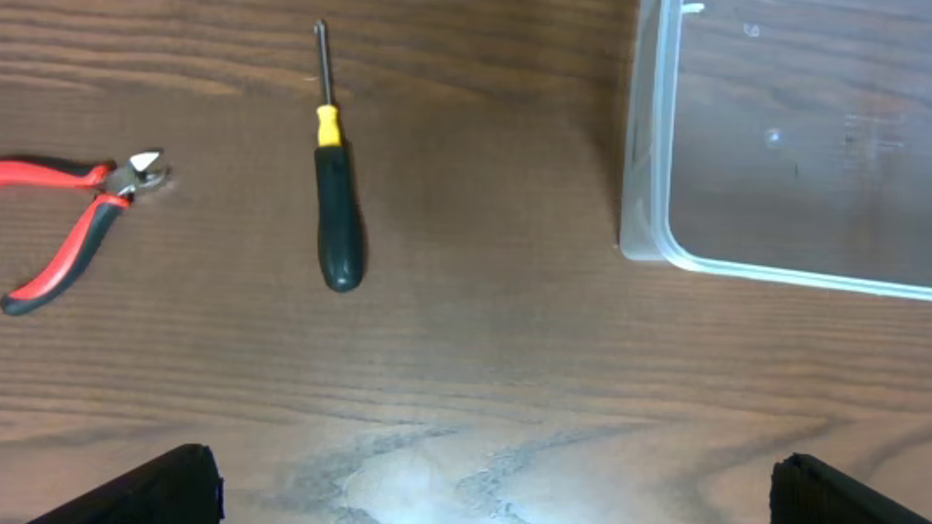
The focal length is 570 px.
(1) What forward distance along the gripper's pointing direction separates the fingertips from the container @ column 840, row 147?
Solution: ~26.1 cm.
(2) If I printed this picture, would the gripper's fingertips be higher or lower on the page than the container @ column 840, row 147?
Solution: Lower.
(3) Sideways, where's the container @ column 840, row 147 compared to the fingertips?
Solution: Right 20.2 cm.
